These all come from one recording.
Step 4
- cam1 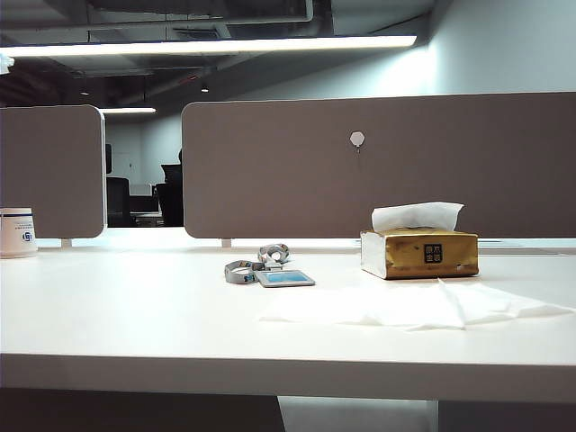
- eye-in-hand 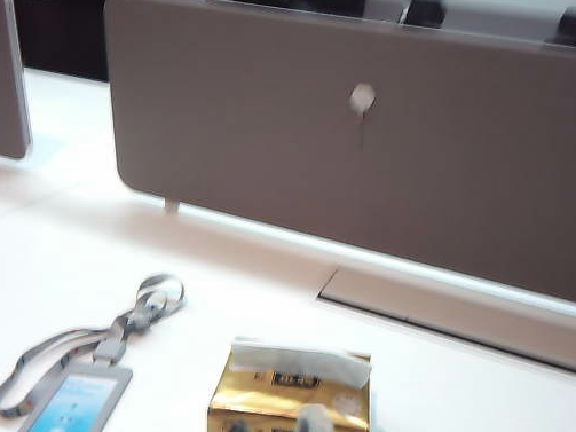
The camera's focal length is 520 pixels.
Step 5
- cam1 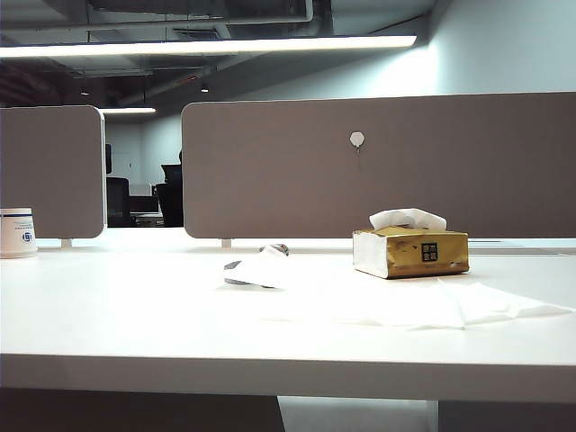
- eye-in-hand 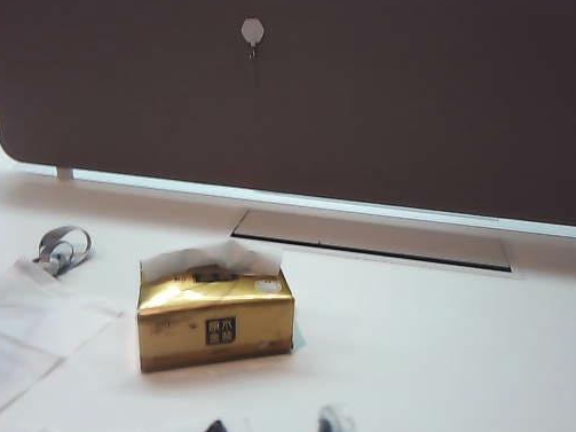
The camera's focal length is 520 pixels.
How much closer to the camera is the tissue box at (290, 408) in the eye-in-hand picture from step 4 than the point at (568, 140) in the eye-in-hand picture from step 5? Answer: 10.0 inches
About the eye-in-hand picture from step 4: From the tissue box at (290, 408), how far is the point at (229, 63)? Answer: around 19.4 inches
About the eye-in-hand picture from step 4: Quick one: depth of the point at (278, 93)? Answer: around 28.7 inches
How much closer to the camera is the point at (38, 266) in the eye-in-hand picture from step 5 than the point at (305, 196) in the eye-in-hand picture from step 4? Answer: 7.8 inches
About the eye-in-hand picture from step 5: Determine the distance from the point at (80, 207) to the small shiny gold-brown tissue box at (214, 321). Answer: around 16.1 inches
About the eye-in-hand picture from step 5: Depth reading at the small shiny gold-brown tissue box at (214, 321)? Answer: around 17.9 inches
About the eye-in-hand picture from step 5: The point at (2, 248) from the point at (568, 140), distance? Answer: around 28.9 inches
